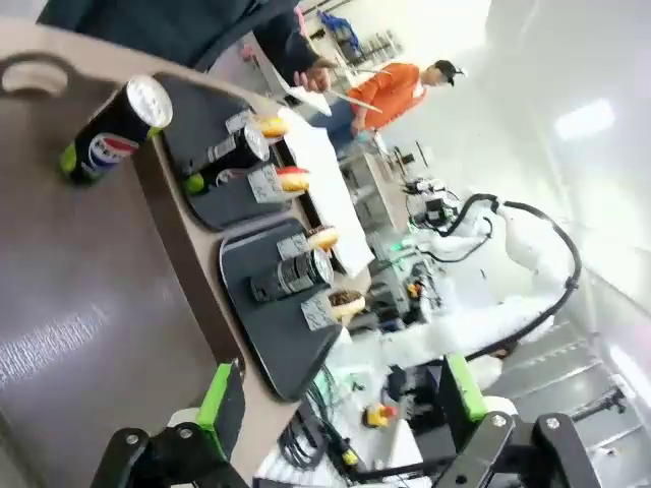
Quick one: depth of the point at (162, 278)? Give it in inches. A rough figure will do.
15 inches
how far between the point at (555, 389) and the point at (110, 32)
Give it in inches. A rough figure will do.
163 inches
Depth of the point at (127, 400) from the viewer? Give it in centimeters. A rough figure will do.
27 centimeters
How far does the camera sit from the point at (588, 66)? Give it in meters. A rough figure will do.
2.26 meters
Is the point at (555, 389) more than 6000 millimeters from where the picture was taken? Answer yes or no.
no
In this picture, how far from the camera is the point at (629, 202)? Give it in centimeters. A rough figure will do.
239 centimeters
